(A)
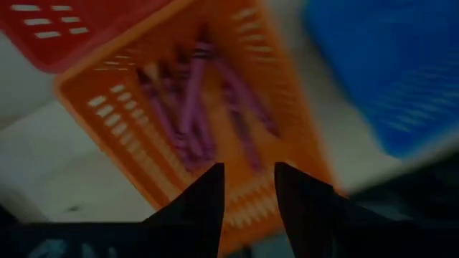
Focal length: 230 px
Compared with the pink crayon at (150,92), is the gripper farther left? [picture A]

no

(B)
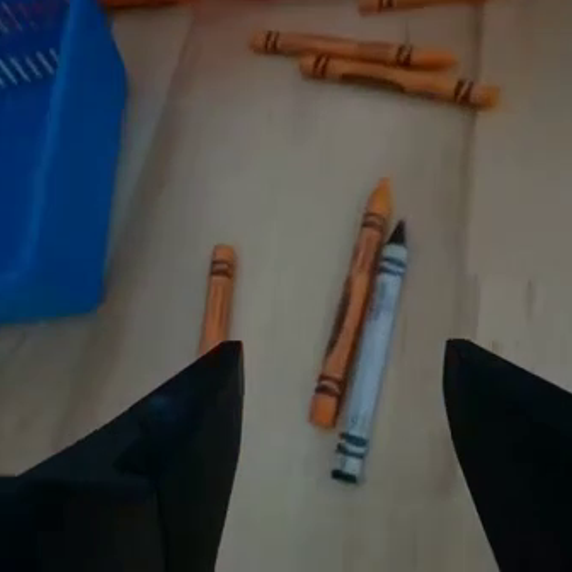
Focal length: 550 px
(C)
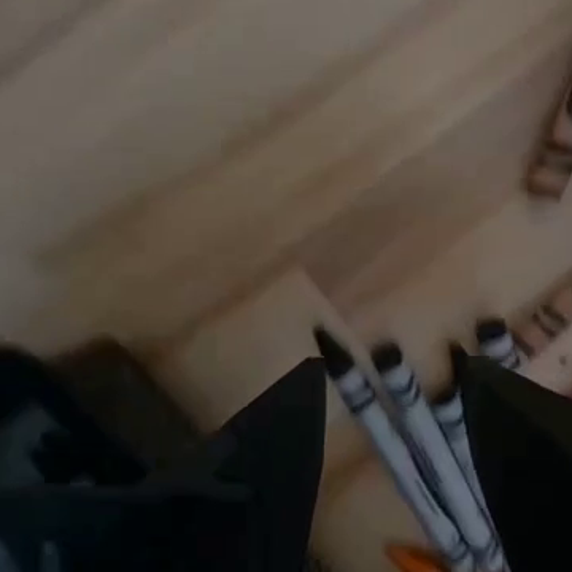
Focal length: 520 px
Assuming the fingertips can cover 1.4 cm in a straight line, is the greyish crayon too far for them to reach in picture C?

yes

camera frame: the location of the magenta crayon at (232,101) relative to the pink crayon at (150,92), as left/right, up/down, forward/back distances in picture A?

right by 5.9 cm, down by 0.6 cm, forward by 0.9 cm

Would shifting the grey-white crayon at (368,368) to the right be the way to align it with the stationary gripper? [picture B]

no

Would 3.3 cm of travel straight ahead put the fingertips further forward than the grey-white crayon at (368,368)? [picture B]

no

